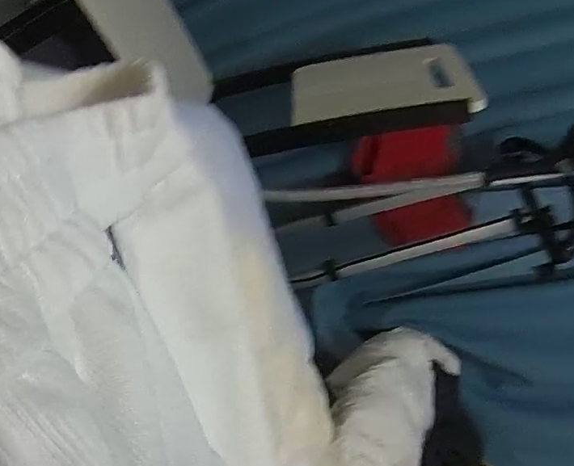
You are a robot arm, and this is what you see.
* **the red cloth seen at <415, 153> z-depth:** 1332 millimeters
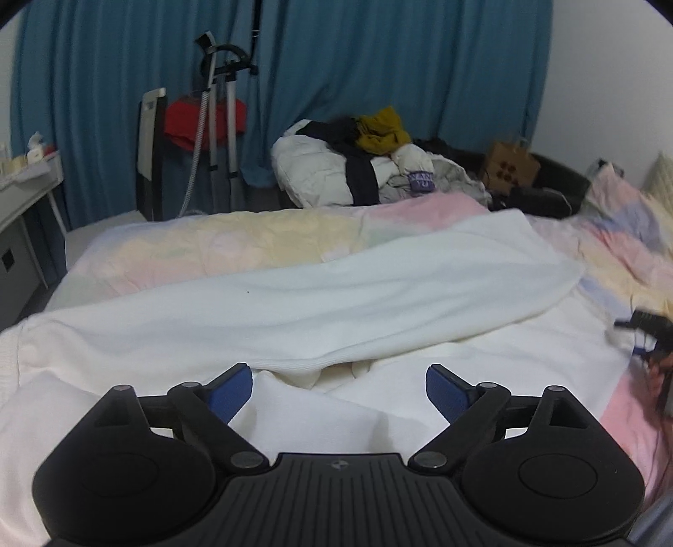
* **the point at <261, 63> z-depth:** 1152 millimeters
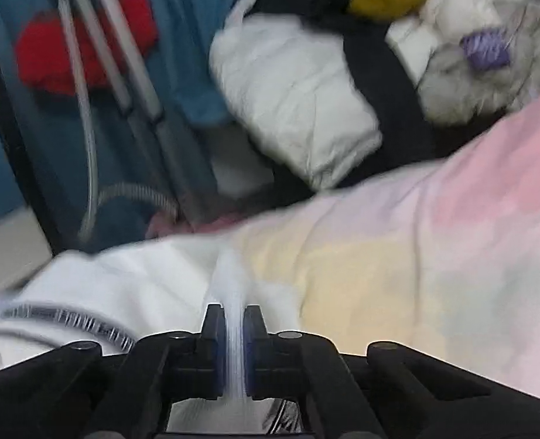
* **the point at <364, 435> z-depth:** 63 millimeters
